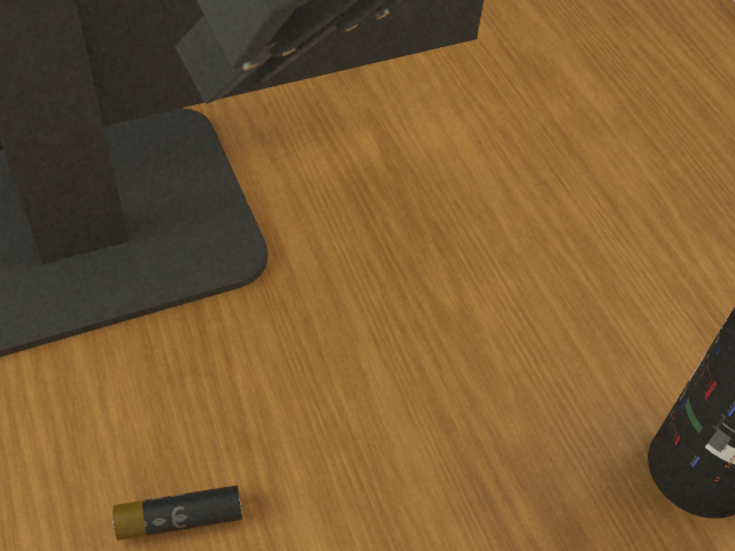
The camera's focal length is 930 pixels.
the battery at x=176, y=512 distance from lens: 47.9 cm
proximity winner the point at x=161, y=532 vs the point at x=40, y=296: The point at x=161, y=532
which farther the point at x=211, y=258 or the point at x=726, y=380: The point at x=211, y=258
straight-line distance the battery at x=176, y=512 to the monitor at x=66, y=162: 20.6 cm
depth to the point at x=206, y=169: 64.1 cm
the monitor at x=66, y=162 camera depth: 52.8 cm
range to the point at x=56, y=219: 55.8 cm
